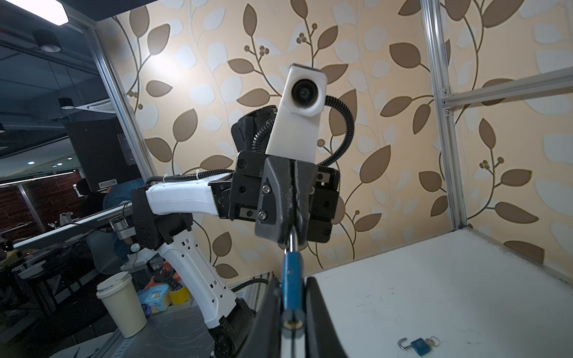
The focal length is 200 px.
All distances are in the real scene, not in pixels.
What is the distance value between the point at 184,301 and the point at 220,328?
1.522 feet

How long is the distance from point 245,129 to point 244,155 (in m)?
0.090

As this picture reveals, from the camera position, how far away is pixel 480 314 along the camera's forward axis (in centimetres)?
43.4

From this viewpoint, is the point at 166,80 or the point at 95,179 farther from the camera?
the point at 95,179

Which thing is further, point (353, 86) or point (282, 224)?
point (353, 86)

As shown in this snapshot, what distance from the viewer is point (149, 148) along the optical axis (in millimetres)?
693

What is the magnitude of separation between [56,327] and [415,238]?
1937 mm

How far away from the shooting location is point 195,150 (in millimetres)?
697

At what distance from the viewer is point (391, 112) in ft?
2.294

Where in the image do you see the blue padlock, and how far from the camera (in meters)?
(291, 273), 0.092 meters

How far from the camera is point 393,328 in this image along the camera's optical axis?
461mm

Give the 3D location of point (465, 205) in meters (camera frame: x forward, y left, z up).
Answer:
(0.725, -0.619, -0.109)

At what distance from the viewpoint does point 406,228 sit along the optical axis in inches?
30.43

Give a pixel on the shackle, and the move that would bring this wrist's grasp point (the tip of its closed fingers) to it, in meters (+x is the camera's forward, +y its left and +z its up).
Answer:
(291, 242), offset (0.015, 0.000, 0.015)

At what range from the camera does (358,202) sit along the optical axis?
0.749 meters

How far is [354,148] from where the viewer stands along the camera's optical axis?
2.344 ft

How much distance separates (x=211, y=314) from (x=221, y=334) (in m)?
0.044

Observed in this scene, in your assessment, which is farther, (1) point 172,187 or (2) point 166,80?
(2) point 166,80

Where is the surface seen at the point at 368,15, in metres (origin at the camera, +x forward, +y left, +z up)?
(0.645, -0.238, 0.477)
